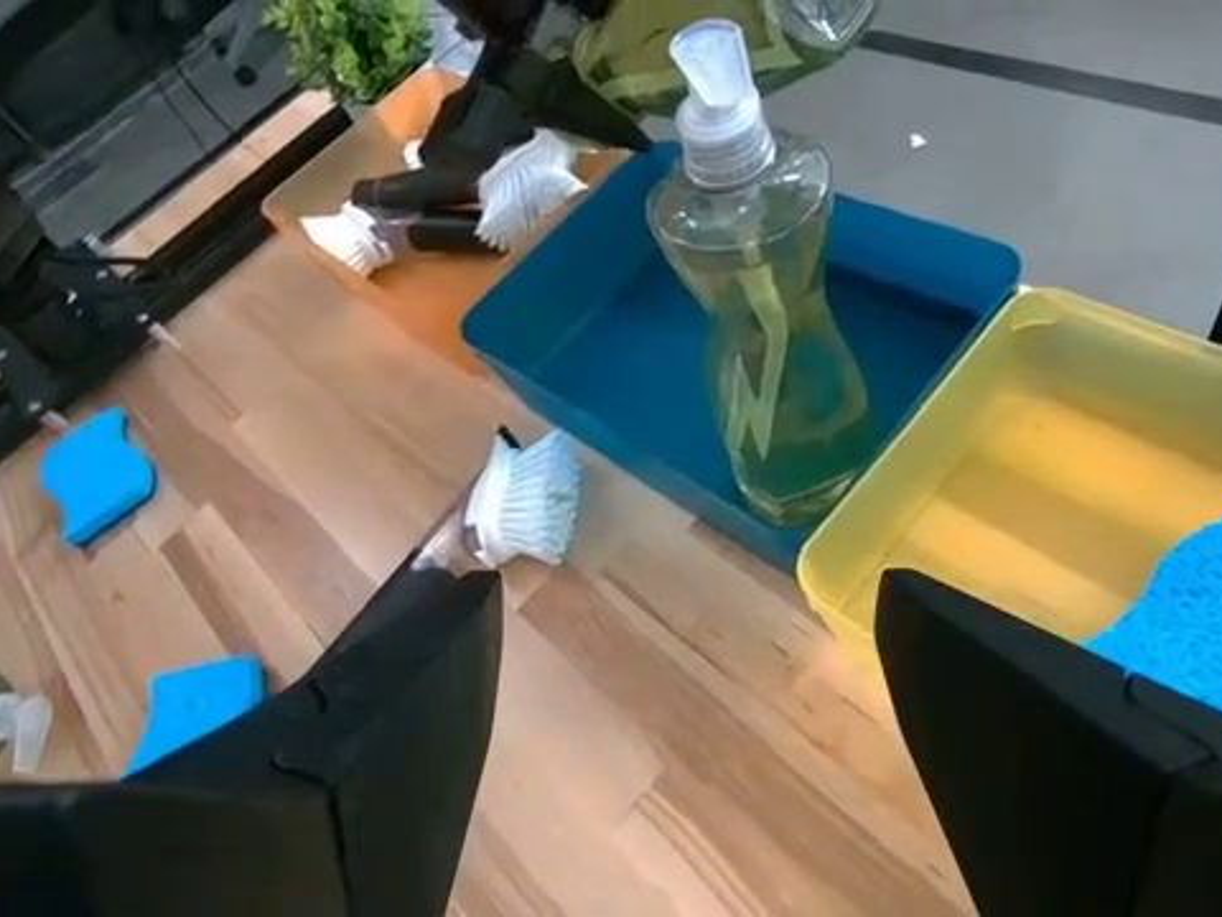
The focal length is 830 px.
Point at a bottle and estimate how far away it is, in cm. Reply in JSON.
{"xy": [742, 205], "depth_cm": 25.9}
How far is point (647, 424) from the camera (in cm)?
48.7
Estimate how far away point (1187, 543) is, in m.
0.320
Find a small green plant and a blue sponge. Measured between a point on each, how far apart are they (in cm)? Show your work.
Small green plant: pixel (357, 39), depth ≈ 63.8 cm
Blue sponge: pixel (95, 475), depth ≈ 59.5 cm
Gap in the image plane ≈ 38.2 cm
Depth gap = 63.8 - 59.5 = 4.3 cm
Distance = √(gap in the image plane² + depth gap²) = √(38.2² + 4.3²) = 38.4 cm
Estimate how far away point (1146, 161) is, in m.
1.586
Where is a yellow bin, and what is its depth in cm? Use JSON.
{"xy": [1103, 431], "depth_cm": 39.3}
